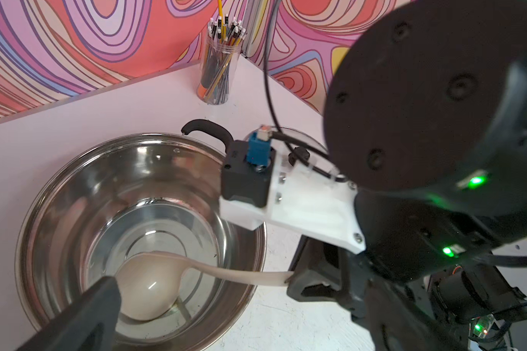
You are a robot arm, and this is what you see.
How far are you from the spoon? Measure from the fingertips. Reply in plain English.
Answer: The Euclidean distance from the gripper fingertips to the spoon is 31.4 cm.
